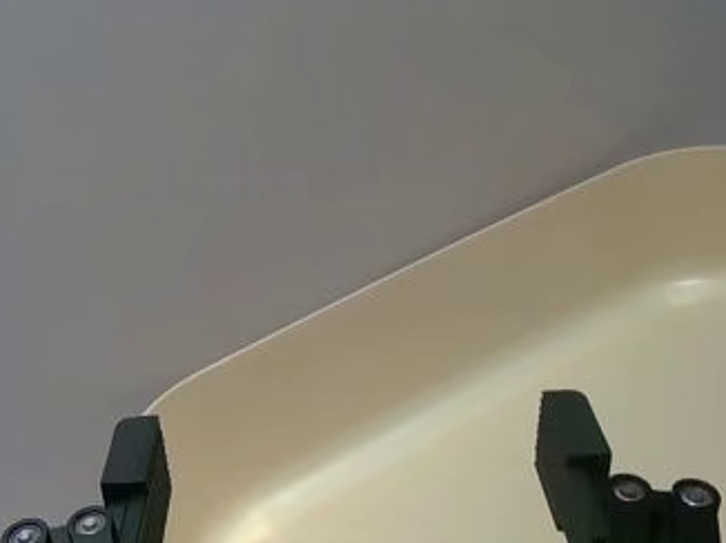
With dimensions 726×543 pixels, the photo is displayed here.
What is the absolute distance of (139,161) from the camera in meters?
0.37

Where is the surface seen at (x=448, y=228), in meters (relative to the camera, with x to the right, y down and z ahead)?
(0.044, -0.023, 0.464)

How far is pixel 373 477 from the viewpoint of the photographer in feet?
1.35

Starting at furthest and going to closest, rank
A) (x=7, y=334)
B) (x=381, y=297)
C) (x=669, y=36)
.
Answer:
(x=669, y=36) → (x=381, y=297) → (x=7, y=334)

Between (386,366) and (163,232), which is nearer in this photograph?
(163,232)

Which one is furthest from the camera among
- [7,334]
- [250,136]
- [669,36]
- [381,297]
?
[669,36]

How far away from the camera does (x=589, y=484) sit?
0.15m

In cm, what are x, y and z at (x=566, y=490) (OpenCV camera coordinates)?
(3.6, 3.9, 16.0)

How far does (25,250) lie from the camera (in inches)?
13.84

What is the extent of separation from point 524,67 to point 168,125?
0.642 feet

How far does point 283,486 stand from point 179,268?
0.12m

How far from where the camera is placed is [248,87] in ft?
1.26

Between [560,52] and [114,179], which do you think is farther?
[560,52]

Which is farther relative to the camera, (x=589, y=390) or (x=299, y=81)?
(x=589, y=390)

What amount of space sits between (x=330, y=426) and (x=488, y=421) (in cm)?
7.7

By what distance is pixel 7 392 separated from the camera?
1.193ft

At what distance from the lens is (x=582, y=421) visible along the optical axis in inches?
6.49

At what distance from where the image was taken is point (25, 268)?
13.91 inches

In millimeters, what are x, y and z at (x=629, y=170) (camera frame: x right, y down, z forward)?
(144, -55, 488)

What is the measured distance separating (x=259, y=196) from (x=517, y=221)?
0.460 ft

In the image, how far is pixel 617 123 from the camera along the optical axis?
1.663ft

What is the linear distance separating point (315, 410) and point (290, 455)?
0.02 metres

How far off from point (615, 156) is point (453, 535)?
249 mm
